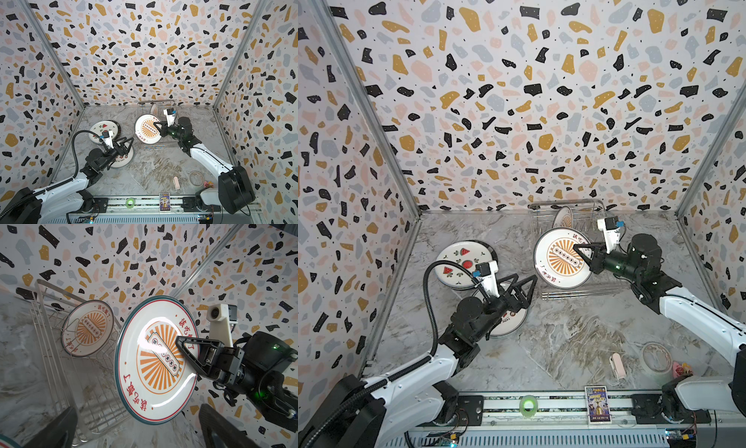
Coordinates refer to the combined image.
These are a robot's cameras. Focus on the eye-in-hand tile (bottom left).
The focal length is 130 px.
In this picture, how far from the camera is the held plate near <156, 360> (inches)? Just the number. 8
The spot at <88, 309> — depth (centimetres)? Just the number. 37
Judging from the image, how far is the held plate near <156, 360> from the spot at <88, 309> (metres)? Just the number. 0.29
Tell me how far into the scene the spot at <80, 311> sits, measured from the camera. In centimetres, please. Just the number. 37
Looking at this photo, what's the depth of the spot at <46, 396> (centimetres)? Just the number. 24
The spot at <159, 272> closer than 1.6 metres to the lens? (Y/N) Y
